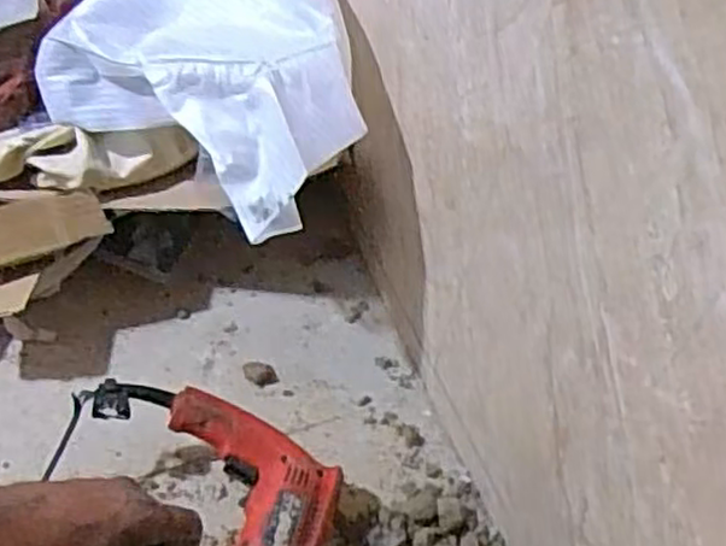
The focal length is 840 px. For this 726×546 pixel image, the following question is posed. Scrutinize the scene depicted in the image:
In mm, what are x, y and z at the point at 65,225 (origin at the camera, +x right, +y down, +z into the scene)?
(-319, -51, 891)

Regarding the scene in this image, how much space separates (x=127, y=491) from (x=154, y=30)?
55.8cm

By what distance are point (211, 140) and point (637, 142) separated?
44.6 cm

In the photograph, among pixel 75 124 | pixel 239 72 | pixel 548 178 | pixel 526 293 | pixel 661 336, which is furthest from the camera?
pixel 75 124

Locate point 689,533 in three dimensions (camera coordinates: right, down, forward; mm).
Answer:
(216, 172, 567)

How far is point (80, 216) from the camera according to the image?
89.3 cm

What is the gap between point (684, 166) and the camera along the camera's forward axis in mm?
491

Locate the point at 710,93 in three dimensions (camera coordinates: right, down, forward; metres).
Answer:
(0.188, -0.097, 0.457)

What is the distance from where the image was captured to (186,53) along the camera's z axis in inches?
33.10

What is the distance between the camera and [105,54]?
0.875m

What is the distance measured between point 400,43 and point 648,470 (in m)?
0.467

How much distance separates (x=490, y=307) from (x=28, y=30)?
0.590m

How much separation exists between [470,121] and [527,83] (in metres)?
0.102

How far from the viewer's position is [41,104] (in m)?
0.945

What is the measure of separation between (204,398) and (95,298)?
24.0 cm

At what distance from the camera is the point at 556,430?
70.5 cm

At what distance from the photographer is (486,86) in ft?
2.285

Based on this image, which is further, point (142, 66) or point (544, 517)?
point (142, 66)

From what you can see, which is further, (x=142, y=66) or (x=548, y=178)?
(x=142, y=66)

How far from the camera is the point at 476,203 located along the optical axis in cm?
76.2

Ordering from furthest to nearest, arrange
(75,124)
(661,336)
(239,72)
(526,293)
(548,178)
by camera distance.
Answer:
(75,124), (239,72), (526,293), (548,178), (661,336)

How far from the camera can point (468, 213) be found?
0.785m

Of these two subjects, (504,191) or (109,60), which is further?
(109,60)
